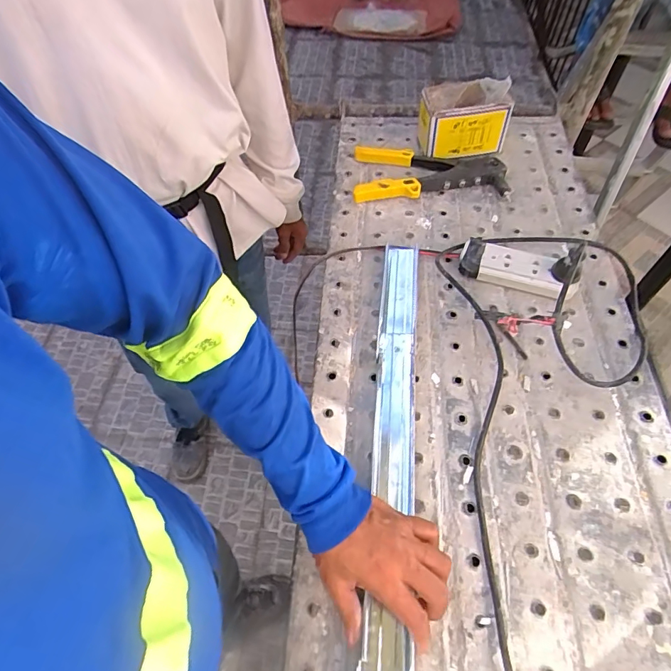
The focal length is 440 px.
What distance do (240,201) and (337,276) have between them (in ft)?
0.849

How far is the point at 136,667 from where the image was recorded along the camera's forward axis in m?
0.224

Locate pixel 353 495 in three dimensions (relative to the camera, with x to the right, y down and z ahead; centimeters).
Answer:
(1.7, 15.0, 41.8)

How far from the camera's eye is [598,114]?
1202 millimetres

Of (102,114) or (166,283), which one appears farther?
(102,114)

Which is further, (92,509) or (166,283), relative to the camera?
(166,283)

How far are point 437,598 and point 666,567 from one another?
0.783 feet

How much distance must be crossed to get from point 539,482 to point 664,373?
1.432 metres

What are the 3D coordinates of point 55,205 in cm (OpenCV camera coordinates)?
(-14.1, -6.6, 22.4)

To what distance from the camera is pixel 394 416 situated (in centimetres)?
51.4

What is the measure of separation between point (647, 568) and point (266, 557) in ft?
3.400

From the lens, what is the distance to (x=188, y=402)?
1076mm

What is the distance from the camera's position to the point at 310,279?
5.948 ft

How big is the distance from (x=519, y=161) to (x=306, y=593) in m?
0.743

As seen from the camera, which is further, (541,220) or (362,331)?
(541,220)

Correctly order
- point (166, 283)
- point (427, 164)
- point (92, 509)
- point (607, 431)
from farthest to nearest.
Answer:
point (427, 164) → point (607, 431) → point (166, 283) → point (92, 509)

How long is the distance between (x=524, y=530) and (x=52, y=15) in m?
0.726

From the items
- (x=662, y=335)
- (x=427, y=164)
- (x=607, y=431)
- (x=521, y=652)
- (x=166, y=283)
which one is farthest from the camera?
(x=662, y=335)

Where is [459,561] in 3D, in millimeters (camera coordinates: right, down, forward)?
(122, 223, 438)

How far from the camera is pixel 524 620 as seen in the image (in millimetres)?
411

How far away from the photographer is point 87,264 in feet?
0.807

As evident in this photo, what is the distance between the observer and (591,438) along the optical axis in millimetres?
500

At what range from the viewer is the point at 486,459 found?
49.1cm
